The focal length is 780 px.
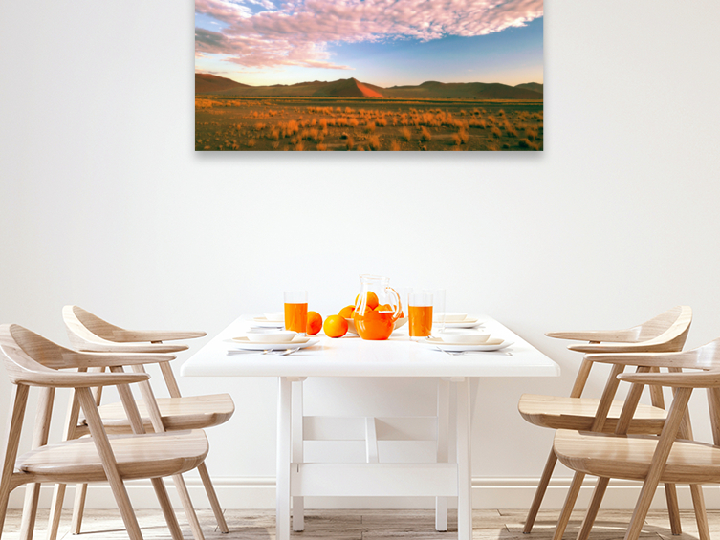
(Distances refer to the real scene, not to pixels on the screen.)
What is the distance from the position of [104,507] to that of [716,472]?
87.5 inches

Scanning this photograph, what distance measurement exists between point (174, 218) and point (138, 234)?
16cm

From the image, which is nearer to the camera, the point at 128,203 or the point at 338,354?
the point at 338,354

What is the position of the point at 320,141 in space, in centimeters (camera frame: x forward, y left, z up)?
(306, 15, 50)

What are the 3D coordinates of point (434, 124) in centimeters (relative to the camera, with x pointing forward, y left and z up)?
(306, -29, 57)

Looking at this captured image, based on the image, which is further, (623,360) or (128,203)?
(128,203)

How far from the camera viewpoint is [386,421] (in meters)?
3.08

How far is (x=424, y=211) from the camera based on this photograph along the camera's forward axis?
3083 millimetres

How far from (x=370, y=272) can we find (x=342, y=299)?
152 mm

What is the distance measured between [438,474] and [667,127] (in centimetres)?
179

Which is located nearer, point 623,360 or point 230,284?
point 623,360

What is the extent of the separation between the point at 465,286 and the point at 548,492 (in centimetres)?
86

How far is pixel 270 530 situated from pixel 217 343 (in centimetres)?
96

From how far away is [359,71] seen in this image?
3.06 m

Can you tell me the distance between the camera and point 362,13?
3.06 m

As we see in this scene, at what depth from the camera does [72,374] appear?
1.83m

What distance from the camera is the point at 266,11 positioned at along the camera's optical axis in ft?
10.00

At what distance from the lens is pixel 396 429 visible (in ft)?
10.0

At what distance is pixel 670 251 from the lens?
3085mm

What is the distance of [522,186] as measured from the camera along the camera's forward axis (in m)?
3.09

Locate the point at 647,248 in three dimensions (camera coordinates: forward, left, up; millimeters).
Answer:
(3086, -1131, 83)
